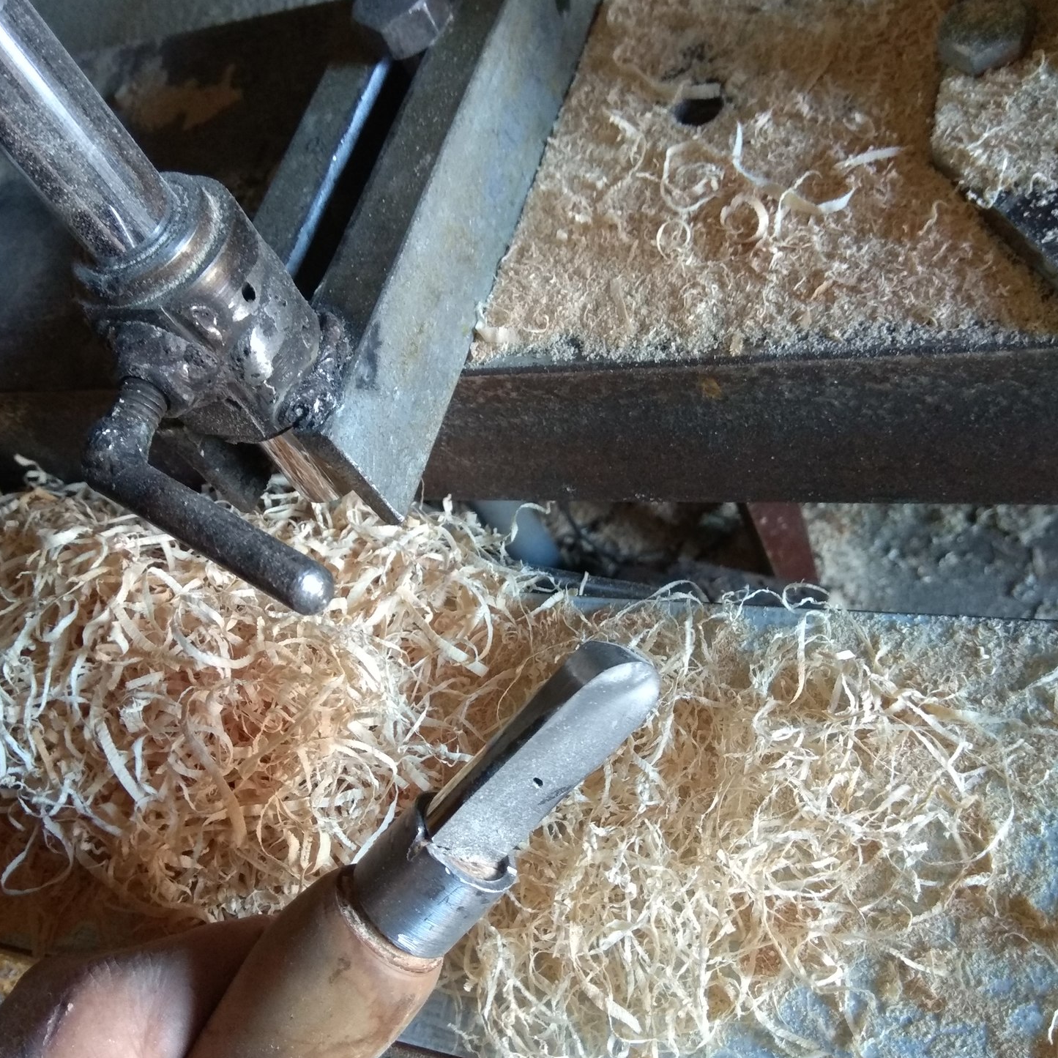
- closest between the wooden tool handle and the bolt at [404, 8]: The wooden tool handle
- the metal ferrule camera range: 352mm
- the welded metal joint at [207, 316] camera depth: 401mm
- camera range to the surface at [892, 963]: 446mm
- depth of the surface at [425, 623]: 506mm
- the surface at [518, 419] z-depth: 512mm
- lens-to-surface at [84, 1034] distance: 395mm
